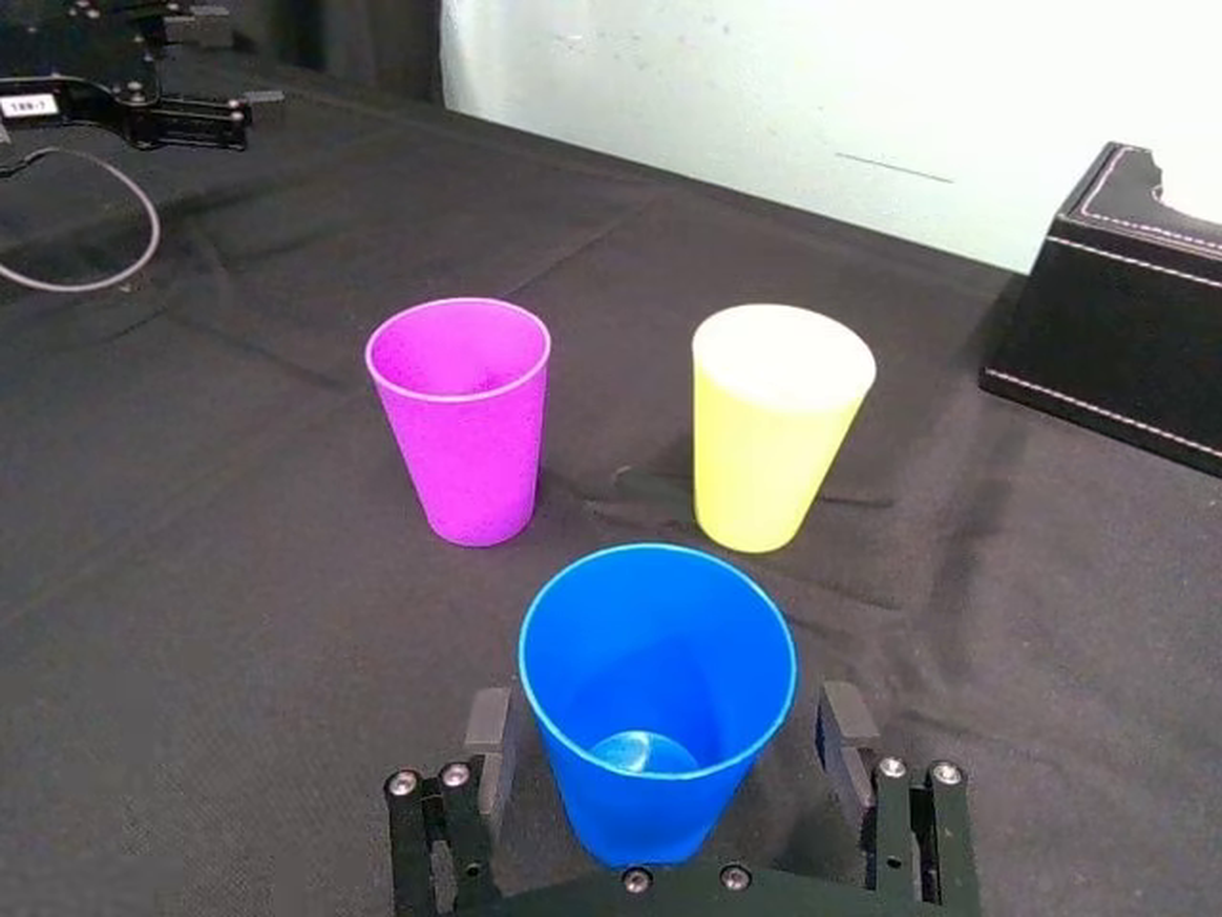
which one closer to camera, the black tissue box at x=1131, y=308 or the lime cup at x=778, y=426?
lime cup
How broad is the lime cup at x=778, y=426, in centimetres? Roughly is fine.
5
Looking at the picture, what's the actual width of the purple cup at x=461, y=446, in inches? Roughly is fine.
2
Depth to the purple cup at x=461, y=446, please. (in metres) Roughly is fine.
0.25
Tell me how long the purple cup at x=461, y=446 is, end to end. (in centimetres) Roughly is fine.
10
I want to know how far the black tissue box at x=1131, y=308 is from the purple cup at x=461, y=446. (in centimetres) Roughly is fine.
30
